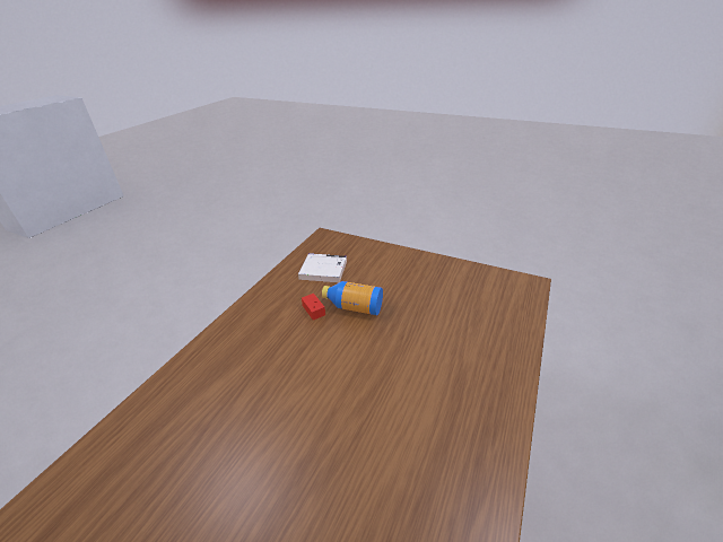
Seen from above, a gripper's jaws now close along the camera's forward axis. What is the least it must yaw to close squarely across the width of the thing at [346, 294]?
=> 17°
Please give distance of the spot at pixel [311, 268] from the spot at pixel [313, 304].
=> 16 centimeters
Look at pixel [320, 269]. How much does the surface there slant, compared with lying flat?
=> 1°
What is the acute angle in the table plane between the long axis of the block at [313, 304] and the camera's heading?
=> 30°
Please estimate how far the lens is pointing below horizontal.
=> 36°
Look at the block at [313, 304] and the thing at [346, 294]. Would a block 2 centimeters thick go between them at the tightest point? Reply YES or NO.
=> NO
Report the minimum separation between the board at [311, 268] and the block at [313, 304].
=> 8 centimeters
